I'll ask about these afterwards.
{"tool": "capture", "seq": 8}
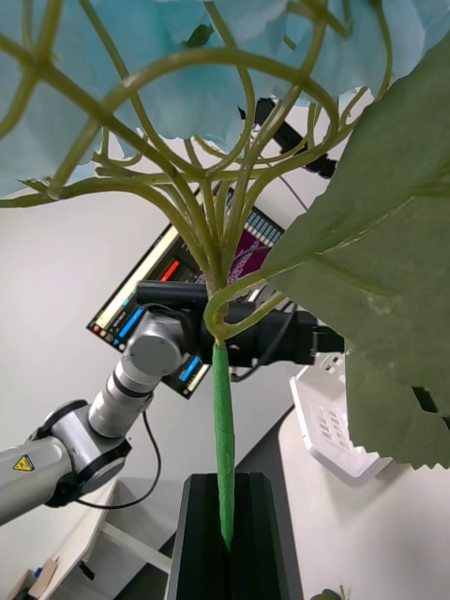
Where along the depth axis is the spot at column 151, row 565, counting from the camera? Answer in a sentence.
The spot at column 151, row 565 is at a depth of 10.1 ft.

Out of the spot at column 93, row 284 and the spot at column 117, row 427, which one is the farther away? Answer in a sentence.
For the spot at column 93, row 284 versus the spot at column 117, row 427, the deeper object is the spot at column 93, row 284.

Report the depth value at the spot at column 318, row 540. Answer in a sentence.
In this image, the depth of the spot at column 318, row 540 is roughly 2.1 ft.

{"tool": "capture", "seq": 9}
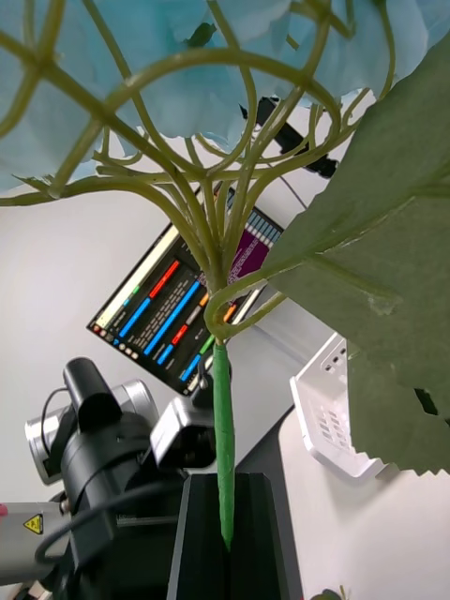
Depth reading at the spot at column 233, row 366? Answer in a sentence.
From the lens, the spot at column 233, row 366 is about 8.3 ft away.

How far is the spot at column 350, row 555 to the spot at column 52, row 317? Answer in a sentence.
The vector from the spot at column 350, row 555 to the spot at column 52, row 317 has a length of 6.9 ft.

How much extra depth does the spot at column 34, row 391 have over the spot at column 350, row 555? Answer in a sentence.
The range offset of the spot at column 34, row 391 beyond the spot at column 350, row 555 is 5.7 ft.

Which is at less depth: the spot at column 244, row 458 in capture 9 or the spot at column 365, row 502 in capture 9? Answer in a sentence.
Of the spot at column 365, row 502 in capture 9 and the spot at column 244, row 458 in capture 9, the one nearer the lens is the spot at column 365, row 502 in capture 9.

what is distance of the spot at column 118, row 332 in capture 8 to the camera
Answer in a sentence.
The range from the camera to the spot at column 118, row 332 in capture 8 is 6.5 ft.

